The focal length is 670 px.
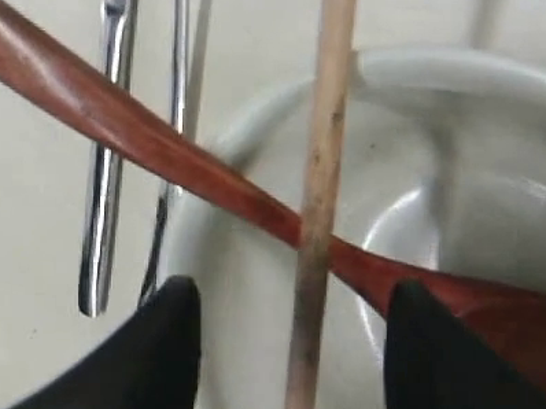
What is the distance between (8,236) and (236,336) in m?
0.14

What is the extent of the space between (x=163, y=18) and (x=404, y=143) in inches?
3.70

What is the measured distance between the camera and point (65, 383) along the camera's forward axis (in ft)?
0.27

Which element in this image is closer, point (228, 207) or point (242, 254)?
point (228, 207)

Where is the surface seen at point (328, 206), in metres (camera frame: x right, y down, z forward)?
(0.011, 0.000, 0.129)

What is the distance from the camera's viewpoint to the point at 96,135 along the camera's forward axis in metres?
0.14

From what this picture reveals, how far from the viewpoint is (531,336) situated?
0.14 metres

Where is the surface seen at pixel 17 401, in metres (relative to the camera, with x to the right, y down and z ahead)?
(-0.110, 0.084, 0.299)

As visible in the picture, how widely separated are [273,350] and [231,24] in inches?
3.75

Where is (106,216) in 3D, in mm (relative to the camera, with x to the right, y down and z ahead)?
(-60, 4, 243)

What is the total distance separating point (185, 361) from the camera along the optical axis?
0.351 feet

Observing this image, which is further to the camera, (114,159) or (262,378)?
(114,159)

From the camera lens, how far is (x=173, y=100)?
21.7 cm

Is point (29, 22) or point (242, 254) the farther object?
point (242, 254)

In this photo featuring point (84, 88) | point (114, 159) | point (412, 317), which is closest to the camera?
point (412, 317)

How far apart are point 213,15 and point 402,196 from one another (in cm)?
8.1

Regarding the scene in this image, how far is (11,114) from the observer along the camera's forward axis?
26.3 cm

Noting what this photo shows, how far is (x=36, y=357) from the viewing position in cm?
28.3

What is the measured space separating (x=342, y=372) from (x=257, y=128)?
79 millimetres

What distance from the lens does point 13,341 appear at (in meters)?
0.29

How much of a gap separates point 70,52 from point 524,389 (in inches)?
4.24

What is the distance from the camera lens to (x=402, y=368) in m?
0.11

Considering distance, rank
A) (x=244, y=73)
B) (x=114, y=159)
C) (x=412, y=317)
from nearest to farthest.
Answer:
(x=412, y=317), (x=244, y=73), (x=114, y=159)
